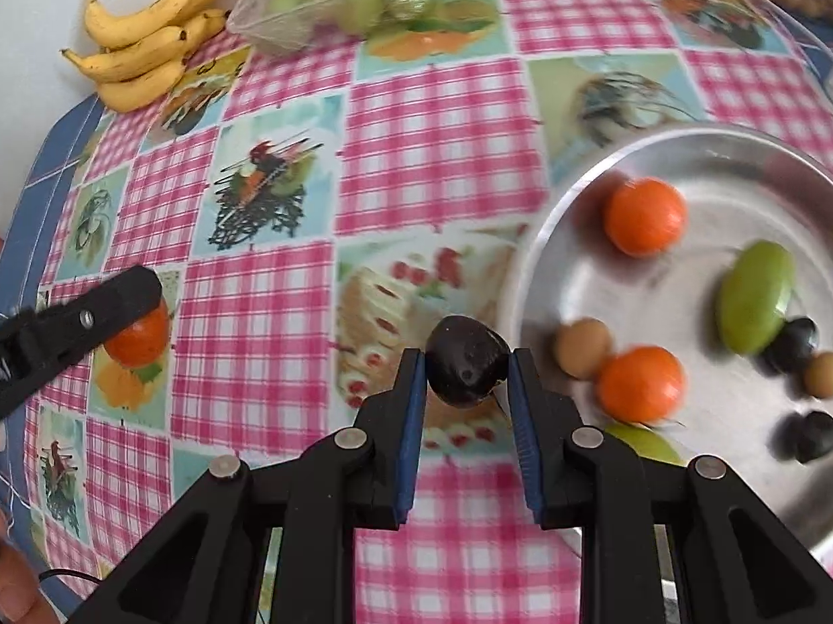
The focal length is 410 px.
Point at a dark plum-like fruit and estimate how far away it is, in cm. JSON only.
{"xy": [465, 358], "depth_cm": 11.9}
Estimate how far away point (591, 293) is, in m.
0.20
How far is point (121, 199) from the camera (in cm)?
29.4
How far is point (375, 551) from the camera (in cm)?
16.2
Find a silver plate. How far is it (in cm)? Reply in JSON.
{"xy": [745, 186], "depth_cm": 18.9}
